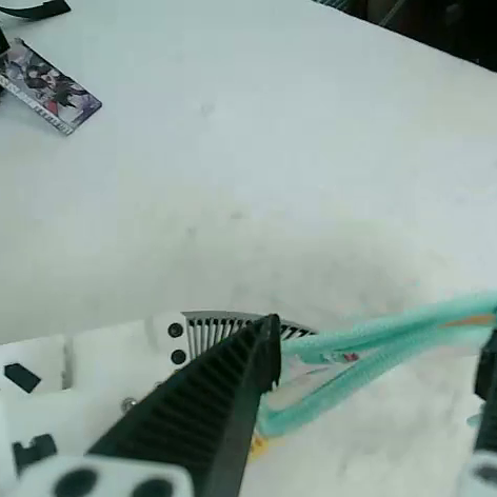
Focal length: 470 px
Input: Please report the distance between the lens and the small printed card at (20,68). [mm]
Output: 453
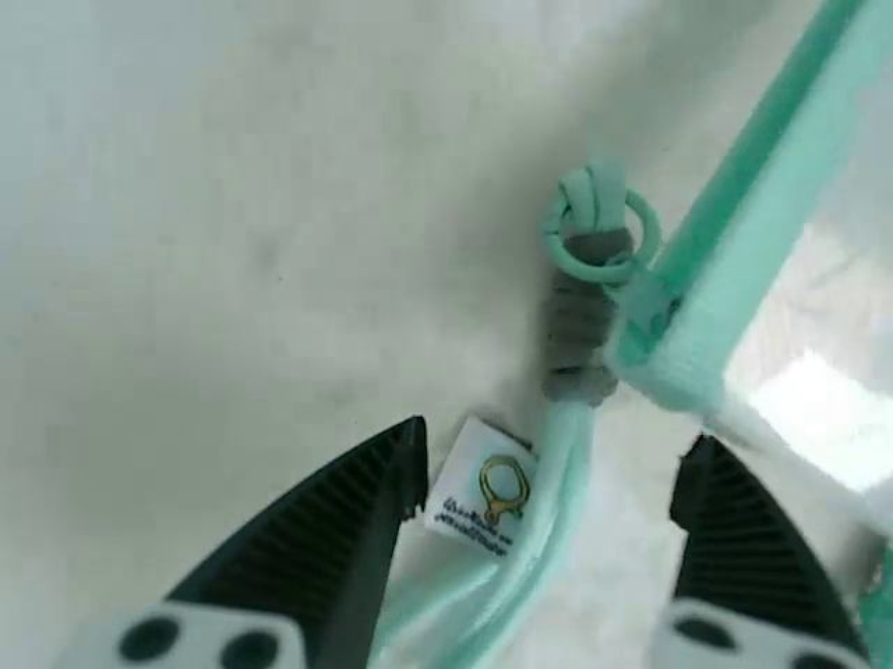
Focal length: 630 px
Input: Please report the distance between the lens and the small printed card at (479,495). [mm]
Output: 156
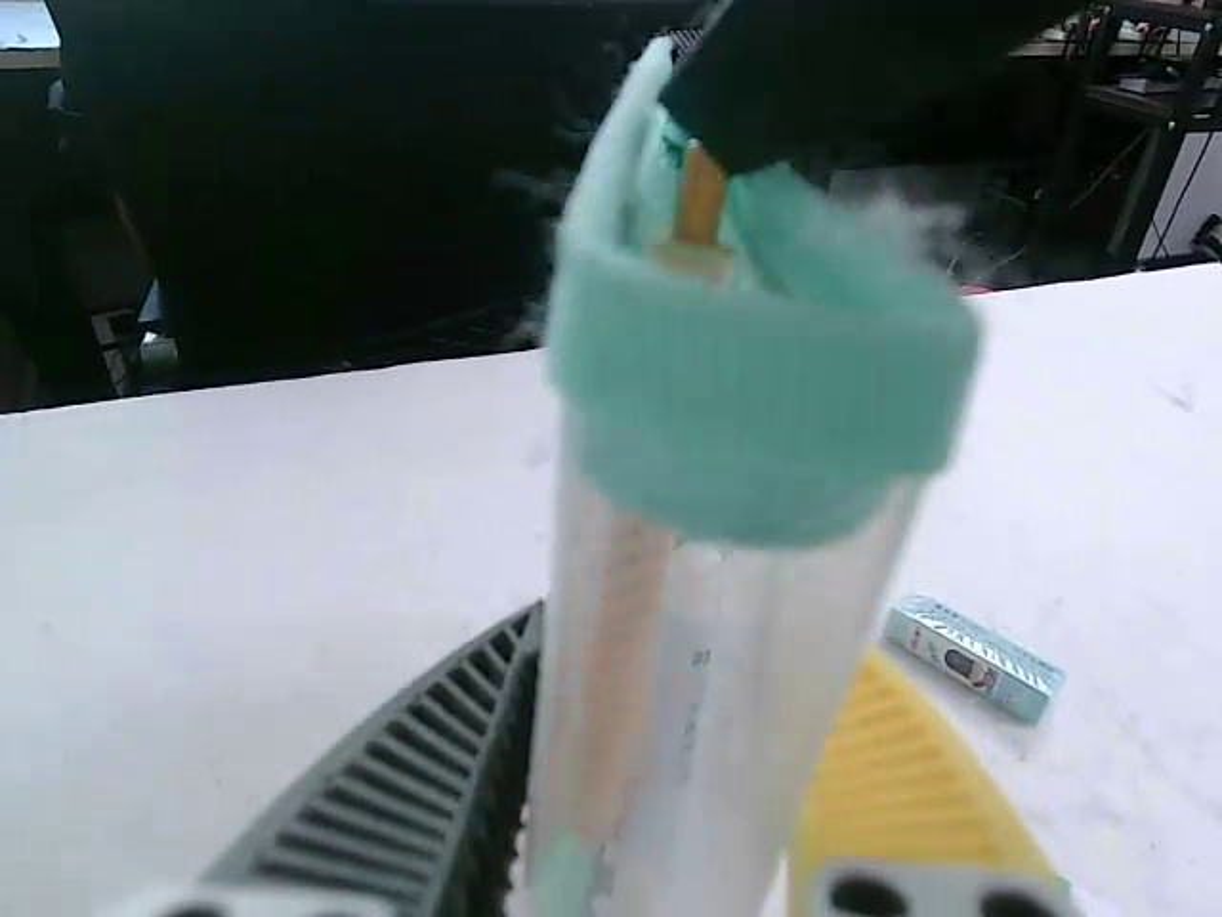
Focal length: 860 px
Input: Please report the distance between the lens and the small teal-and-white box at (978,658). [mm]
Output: 297
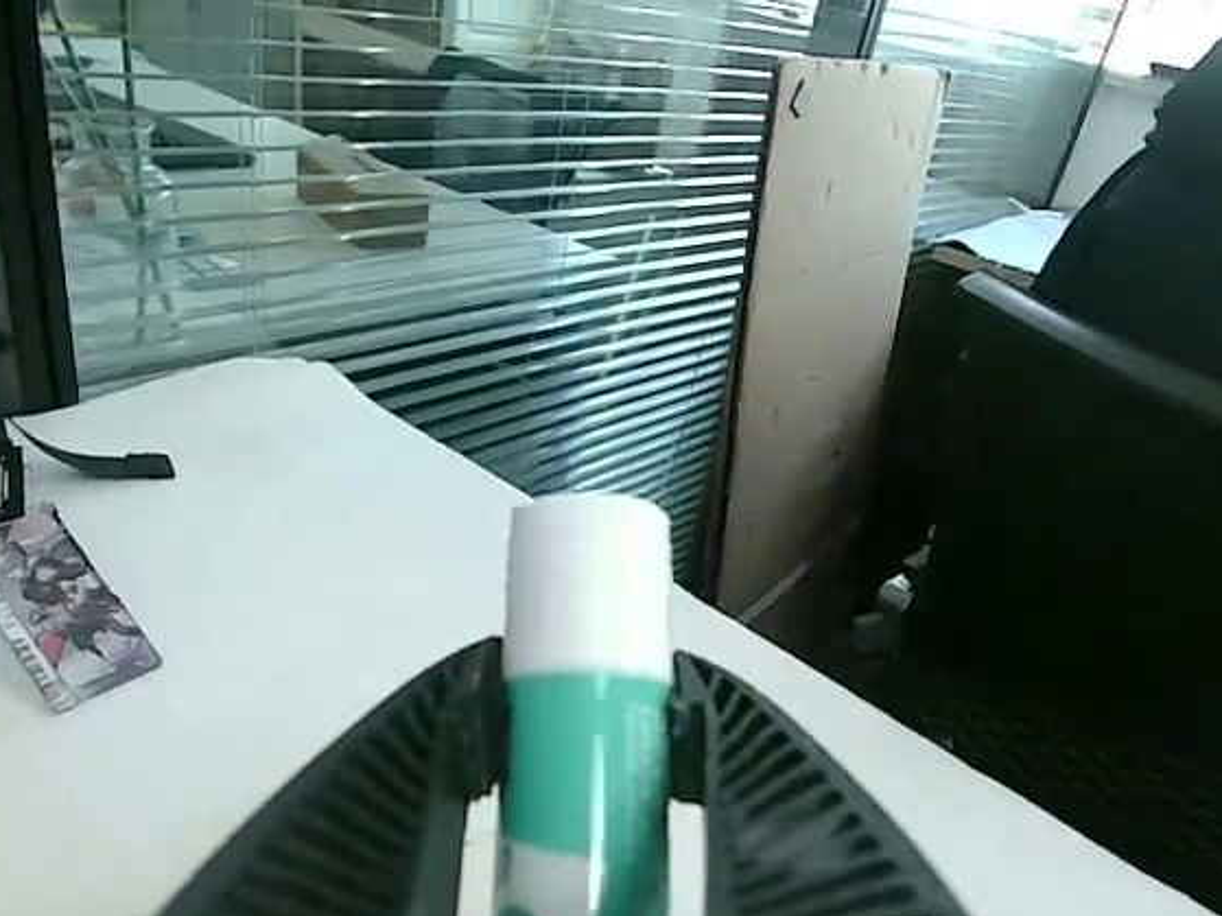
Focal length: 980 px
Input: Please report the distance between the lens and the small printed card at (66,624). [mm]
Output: 443
